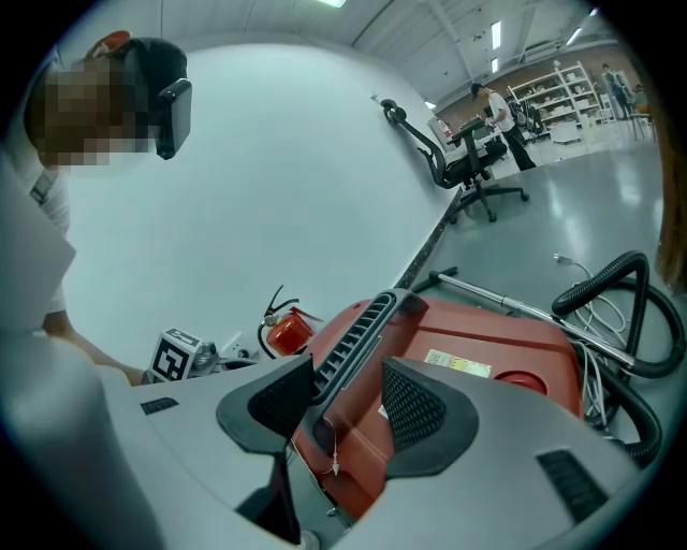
Input: What's the depth to the surface at (201, 345)? Answer in a sentence.
Output: The distance between the lens and the surface at (201, 345) is 0.198 metres.
Input: What's the depth to the black carry handle located at (349, 333)? Answer in a sentence.
Output: The distance between the lens and the black carry handle located at (349, 333) is 0.115 metres.
Input: What's the depth to the surface at (375, 223)? Answer in a sentence.
Output: The distance between the lens and the surface at (375, 223) is 0.812 metres.
Input: What's the depth to the surface at (471, 178)? Answer in a sentence.
Output: The distance between the lens and the surface at (471, 178) is 0.970 metres.
